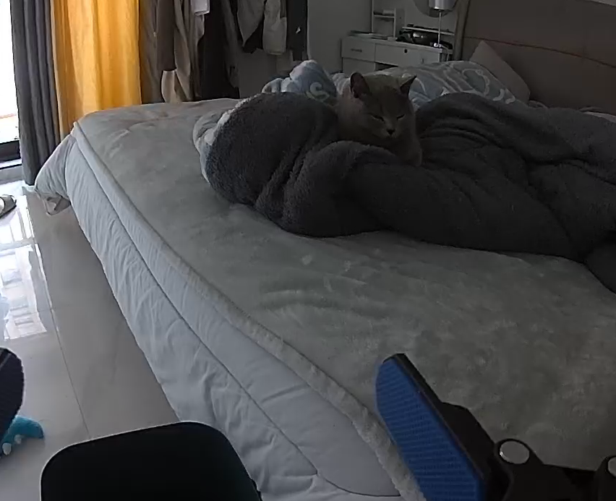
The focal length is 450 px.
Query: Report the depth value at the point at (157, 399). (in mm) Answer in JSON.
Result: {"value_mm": 848}
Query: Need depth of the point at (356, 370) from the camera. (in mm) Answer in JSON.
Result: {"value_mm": 368}
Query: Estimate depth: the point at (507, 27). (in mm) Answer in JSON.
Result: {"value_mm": 1942}
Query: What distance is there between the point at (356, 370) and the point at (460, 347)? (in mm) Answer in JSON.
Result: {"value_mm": 108}
